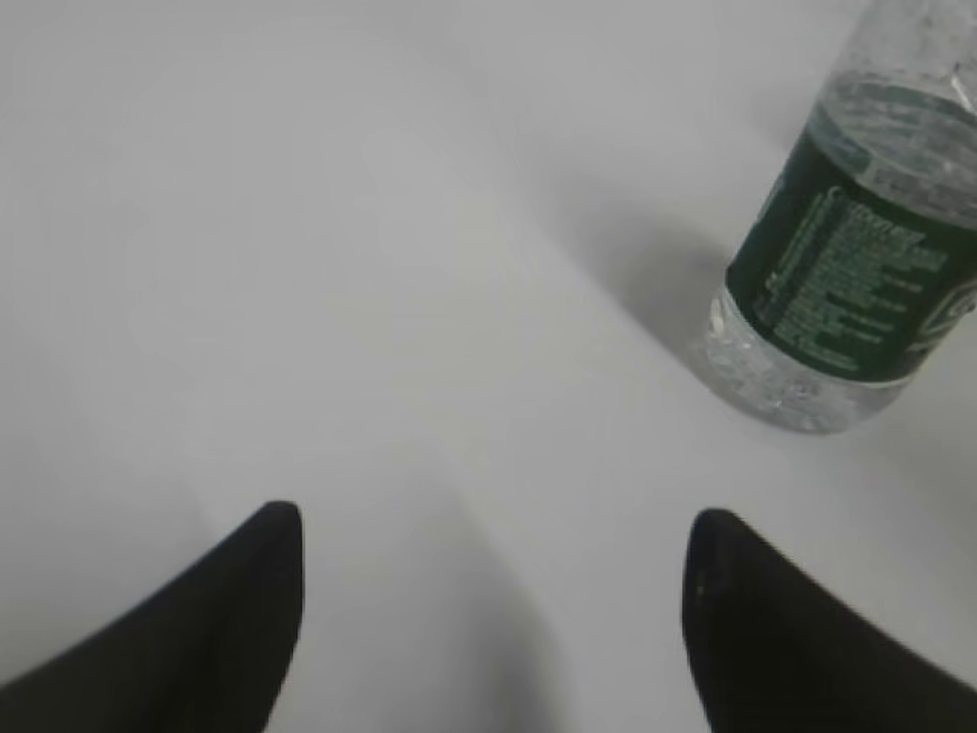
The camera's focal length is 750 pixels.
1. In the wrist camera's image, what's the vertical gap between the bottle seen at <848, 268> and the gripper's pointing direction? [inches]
1.3 in up
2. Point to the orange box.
No orange box in view
